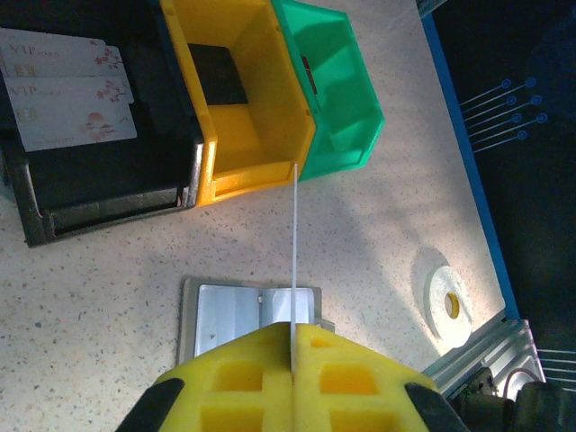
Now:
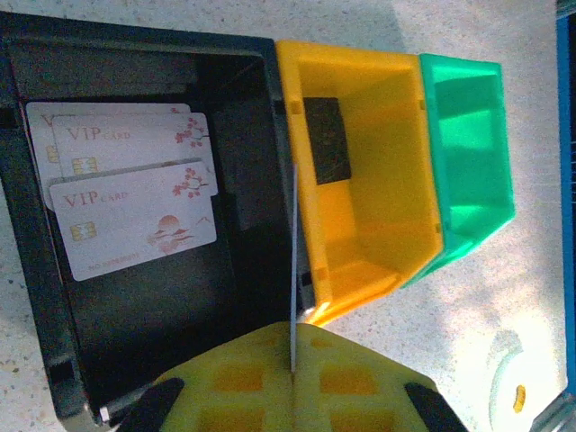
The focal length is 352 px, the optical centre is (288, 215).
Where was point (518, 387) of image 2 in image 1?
[449, 294]
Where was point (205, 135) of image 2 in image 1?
[119, 61]
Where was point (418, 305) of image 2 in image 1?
[333, 213]
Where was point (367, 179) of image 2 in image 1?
[258, 98]
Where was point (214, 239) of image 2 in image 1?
[135, 136]
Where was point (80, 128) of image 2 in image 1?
[19, 45]
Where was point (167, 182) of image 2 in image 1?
[92, 88]
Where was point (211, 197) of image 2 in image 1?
[129, 104]
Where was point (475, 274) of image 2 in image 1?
[385, 196]
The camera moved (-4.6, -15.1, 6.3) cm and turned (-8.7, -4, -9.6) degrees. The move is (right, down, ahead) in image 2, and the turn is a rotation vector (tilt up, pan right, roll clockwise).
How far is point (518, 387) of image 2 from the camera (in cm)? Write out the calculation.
In image 1: (449, 294)
Lens distortion: small
Corrected for the turn = (449, 294) rotated by (8.7, 4, 9.6) degrees = (463, 269)
Shift in y = 269 − 387 = -118 px
Pixels from centre = 269 − 215 = 54 px
Depth = (focal length × move down − pixels from centre × move ahead) ÷ shift = (352 × (-15.1) − 54 × 6.3) ÷ (-118) = (-5315.2 − 340.2) ÷ (-118) = -5655.4 ÷ (-118) = 47.9 cm
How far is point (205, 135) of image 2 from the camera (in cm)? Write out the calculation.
In image 1: (119, 61)
Lens distortion: small
Corrected for the turn = (119, 61) rotated by (8.7, 4, 9.6) degrees = (169, -28)
Shift in y = -28 − 135 = -163 px
Pixels from centre = -28 − 215 = -243 px
Depth = (focal length × move down − pixels from centre × move ahead) ÷ shift = (352 × (-15.1) − (-243) × 6.3) ÷ (-163) = (-5315.2 − (-1530.9)) ÷ (-163) = -3784.3 ÷ (-163) = 23.2 cm
